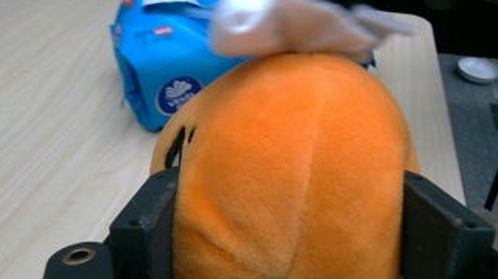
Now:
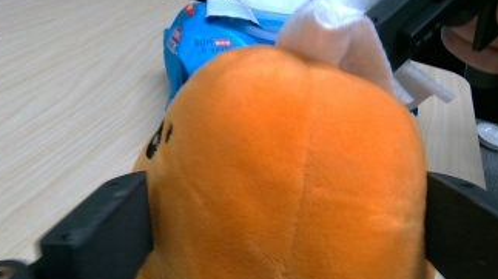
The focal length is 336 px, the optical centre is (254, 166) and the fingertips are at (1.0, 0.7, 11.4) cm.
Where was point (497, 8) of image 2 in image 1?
out of view
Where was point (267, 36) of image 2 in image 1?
[207, 15]
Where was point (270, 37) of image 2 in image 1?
[211, 16]
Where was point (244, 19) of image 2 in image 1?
[181, 2]
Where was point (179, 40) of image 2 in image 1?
[121, 35]
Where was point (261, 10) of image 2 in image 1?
out of view
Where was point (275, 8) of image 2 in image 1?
out of view
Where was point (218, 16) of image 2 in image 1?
[154, 3]
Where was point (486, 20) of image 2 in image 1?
out of view
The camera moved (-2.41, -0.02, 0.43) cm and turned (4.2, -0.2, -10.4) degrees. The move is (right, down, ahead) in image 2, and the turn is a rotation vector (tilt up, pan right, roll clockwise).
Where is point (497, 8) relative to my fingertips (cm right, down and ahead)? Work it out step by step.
Match in image 1: out of view, so can't triangulate
Depth by eye ≈ 12.3 cm
Right of the camera ≈ 9.0 cm
Down from the camera ≈ -5.9 cm
From the fingertips = (right, down, depth) - fingertips = (9.0, -5.9, 12.3) - (1.0, 0.7, 11.4) = (8.0, -6.6, 0.9) cm
Would the fingertips close on that exact spot? no
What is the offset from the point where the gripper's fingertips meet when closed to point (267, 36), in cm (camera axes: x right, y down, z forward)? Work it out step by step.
Match in image 1: (207, 15)
Lens distortion: small
Corrected for the turn = (207, 15) rotated by (-4.2, 0.2, 10.4) degrees = (235, 38)
Parallax in x = 235 - 267 = -32 px
Pixels from centre = 235 - 254 = -19 px
Depth = (focal length · move right - pixels from centre · move ahead) / parallax = (336 · (-2.41) - (-19) · 0.43) / (-32) = (-809.76 - (-8.17)) / (-32) = -801.59 / (-32) = 25.0 cm
Right of the camera = (x - centre x) · depth / focal length = (267 - 254) · 25.0 / 336 = 1.0 cm
Down from the camera = (y - centre y) · depth / focal length = (36 - 166) · 25.0 / 336 = -9.7 cm
From the fingertips = (right, down, depth) - fingertips = (1.0, -9.7, 25.0) - (1.0, 0.7, 11.4) = (0.0, -10.4, 13.6) cm
Would the fingertips close on that exact spot? no
